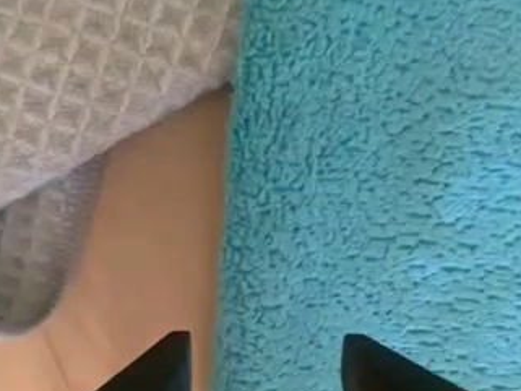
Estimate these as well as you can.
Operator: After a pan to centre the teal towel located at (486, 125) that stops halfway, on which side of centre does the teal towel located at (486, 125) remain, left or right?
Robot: right
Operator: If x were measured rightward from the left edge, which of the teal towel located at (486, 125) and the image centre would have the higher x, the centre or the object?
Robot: the object
